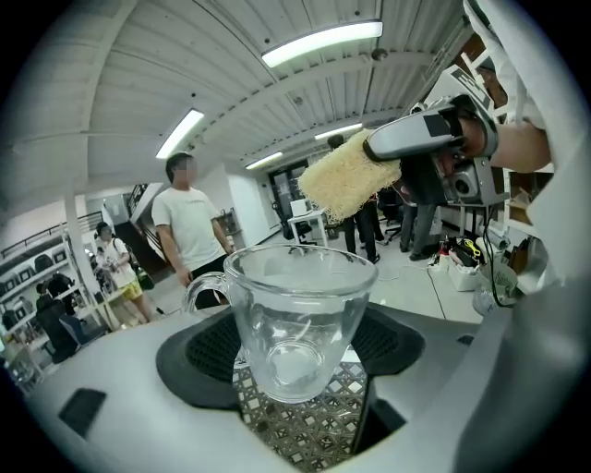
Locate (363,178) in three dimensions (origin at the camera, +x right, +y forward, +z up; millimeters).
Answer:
(51, 97, 44)

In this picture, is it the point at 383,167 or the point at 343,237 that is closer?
the point at 383,167

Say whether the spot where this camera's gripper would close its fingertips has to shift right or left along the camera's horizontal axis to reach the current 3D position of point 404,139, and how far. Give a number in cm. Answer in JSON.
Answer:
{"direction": "right", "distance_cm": 7.3}

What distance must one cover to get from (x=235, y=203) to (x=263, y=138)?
1.948 meters

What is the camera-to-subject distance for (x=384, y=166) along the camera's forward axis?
3.75 inches

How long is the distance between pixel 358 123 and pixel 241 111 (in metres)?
2.610

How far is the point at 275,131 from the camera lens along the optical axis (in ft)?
9.699

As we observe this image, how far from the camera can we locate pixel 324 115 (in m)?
2.638

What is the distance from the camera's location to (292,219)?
92.33 inches

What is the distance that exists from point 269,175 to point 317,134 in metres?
2.814

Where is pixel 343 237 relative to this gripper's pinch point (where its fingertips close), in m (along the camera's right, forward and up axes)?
(1.045, 2.903, 0.014)

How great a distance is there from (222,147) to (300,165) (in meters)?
2.862

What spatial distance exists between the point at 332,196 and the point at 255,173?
215.37 inches

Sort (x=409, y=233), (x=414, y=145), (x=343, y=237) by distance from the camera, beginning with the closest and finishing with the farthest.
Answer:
(x=414, y=145) < (x=409, y=233) < (x=343, y=237)

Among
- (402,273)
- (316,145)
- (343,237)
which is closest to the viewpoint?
(402,273)

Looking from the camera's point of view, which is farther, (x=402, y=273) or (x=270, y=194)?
(x=270, y=194)

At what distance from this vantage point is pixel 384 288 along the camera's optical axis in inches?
49.71

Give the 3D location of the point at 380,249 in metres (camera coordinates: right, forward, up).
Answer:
(1.336, 2.015, -0.219)

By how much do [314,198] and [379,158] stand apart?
0.062m

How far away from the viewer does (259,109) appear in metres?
1.995

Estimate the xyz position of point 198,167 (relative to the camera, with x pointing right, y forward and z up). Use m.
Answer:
(-2.816, 3.276, 1.961)

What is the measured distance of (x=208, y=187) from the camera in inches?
149.96

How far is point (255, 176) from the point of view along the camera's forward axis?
15.672ft

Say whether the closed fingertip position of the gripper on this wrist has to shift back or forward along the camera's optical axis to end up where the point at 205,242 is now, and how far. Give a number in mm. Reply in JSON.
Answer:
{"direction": "forward", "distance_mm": 822}

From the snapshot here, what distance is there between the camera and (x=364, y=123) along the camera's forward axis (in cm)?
287.1

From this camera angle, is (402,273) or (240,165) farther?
(240,165)

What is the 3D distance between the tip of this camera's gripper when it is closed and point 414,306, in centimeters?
141.2
